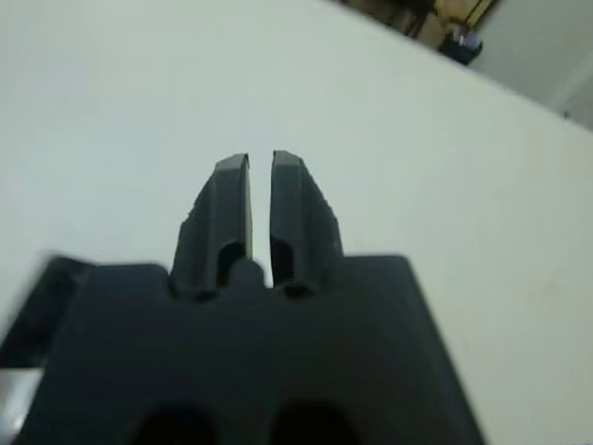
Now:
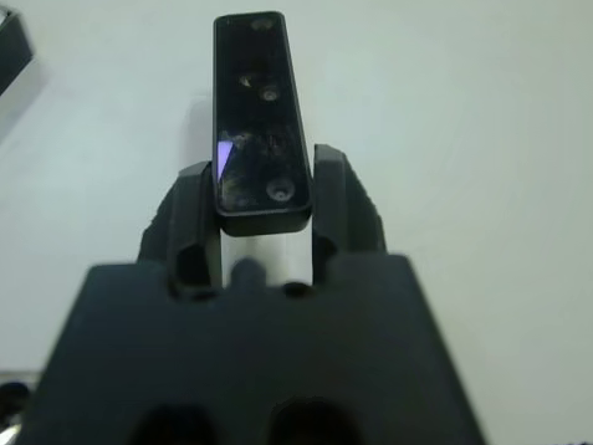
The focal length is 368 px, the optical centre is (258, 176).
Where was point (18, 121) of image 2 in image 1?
out of view
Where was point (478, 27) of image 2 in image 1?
[361, 215]
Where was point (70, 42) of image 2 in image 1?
out of view
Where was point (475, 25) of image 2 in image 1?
[359, 212]
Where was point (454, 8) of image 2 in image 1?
[345, 193]
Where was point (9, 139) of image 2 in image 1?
out of view
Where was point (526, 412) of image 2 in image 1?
out of view
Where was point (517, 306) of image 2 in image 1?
out of view
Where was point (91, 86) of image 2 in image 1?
out of view
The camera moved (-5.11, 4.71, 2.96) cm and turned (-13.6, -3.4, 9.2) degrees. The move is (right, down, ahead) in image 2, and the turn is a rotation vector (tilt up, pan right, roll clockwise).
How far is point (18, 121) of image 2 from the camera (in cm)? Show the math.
In image 1: out of view, so can't triangulate
Estimated depth ≈ 14.4 cm
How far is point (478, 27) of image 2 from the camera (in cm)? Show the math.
In image 1: (361, 215)
Lens distortion: small
With the camera's turn undone = (361, 215) rotated by (13.6, 3.4, -9.2) degrees = (384, 108)
Parallax in x = 384 - 478 = -94 px
Pixels from centre = 384 - 258 = 126 px
Depth = (focal length * move right - pixels from centre * move ahead) / parallax = (368 * (-5.11) - 126 * 2.96) / (-94) = (-1880.48 - 372.96) / (-94) = -2253.44 / (-94) = 24.0 cm
